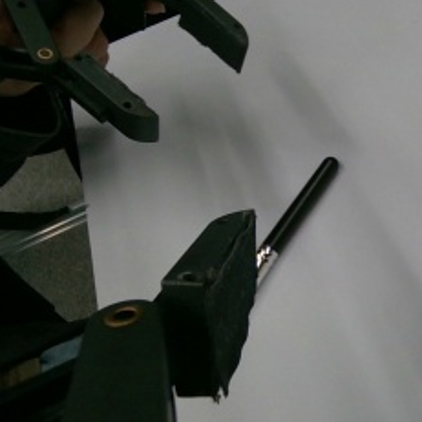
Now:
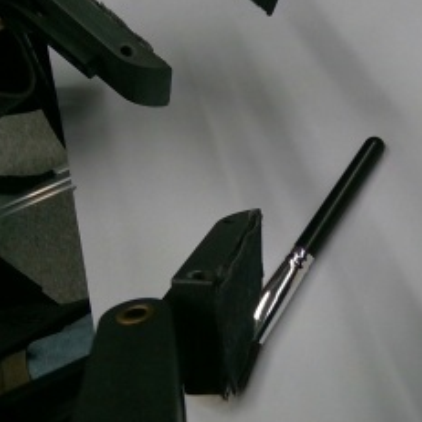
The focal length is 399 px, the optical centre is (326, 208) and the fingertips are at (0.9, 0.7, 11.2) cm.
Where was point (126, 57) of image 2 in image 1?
[127, 109]
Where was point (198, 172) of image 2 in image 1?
[188, 193]
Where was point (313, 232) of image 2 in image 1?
[277, 234]
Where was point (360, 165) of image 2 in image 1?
[318, 179]
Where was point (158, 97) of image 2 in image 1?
[150, 136]
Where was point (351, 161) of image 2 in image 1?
[311, 177]
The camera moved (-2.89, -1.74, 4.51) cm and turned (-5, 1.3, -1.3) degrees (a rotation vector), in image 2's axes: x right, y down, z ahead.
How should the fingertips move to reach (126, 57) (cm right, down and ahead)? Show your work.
Same point in image 1: (127, 109)
Lens distortion: too large to triangulate
Depth by eye ~ 11.5 cm
Right of the camera = (x - centre x) * depth / focal length = (126 - 326) * 11.5 / 399 = -5.8 cm
Down from the camera = (y - centre y) * depth / focal length = (57 - 208) * 11.5 / 399 = -4.4 cm
Offset = (right, down, depth) - fingertips = (-5.8, -4.4, 11.5) - (0.9, 0.7, 11.2) = (-6.7, -5.1, 0.3) cm
If I closed now, would that point be between the fingertips? no
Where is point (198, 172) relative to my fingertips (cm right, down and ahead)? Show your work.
Same point in image 1: (188, 193)
Lens distortion: small
Without the rotation = (188, 193) rotated by (5, -1.3, 1.3) degrees = (177, 154)
Parallax in x = 177 - 198 = -21 px
Pixels from centre = 177 - 326 = -149 px
Depth = (focal length * move right - pixels from centre * move ahead) / parallax = (399 * (-2.89) - (-149) * 4.51) / (-21) = (-1153.11 - (-671.99)) / (-21) = -481.12 / (-21) = 22.9 cm
Right of the camera = (x - centre x) * depth / focal length = (198 - 326) * 22.9 / 399 = -7.3 cm
Down from the camera = (y - centre y) * depth / focal length = (172 - 208) * 22.9 / 399 = -2.1 cm
Offset = (right, down, depth) - fingertips = (-7.3, -2.1, 22.9) - (0.9, 0.7, 11.2) = (-8.2, -2.8, 11.7) cm
If I closed now, would that point be between the fingertips? no
